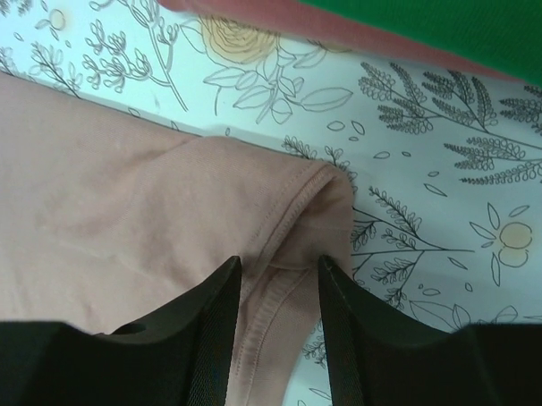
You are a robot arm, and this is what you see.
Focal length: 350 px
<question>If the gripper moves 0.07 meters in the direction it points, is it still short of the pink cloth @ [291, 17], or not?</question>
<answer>No.</answer>
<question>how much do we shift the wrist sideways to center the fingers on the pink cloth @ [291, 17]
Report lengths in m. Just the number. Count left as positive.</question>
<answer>-0.004</answer>
